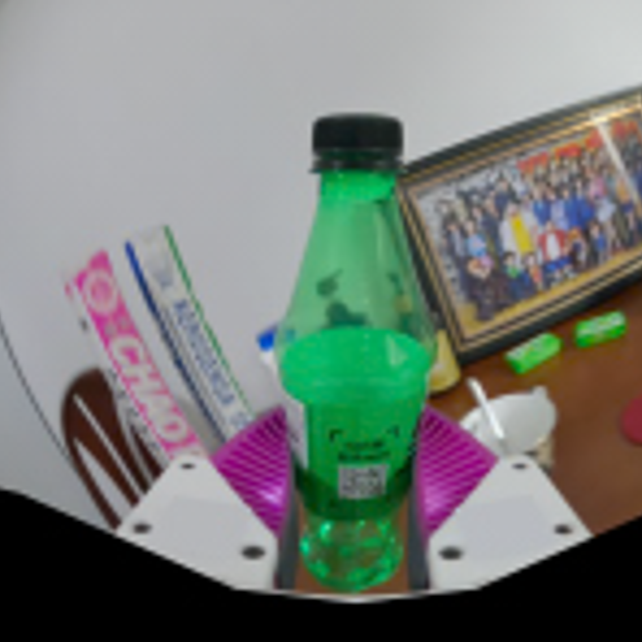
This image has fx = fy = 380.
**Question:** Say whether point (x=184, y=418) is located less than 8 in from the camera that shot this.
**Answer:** No

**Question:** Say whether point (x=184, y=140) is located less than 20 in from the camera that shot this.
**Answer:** No

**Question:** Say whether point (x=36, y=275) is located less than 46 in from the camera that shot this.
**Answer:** Yes

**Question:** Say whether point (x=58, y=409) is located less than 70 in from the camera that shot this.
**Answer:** Yes

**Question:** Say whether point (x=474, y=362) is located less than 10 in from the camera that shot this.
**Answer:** No

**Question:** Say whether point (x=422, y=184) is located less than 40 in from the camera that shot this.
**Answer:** Yes

